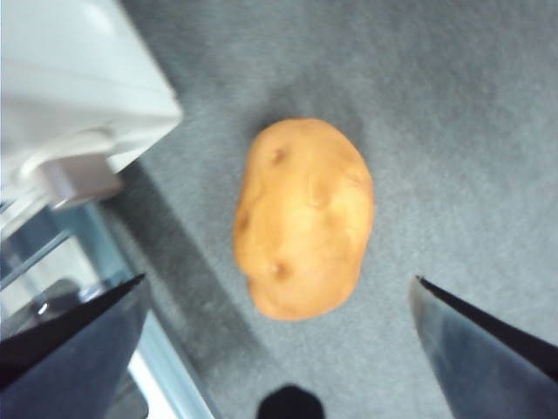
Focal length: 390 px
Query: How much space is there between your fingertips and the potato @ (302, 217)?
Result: 3.7 cm
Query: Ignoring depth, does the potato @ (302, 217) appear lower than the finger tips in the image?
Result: no
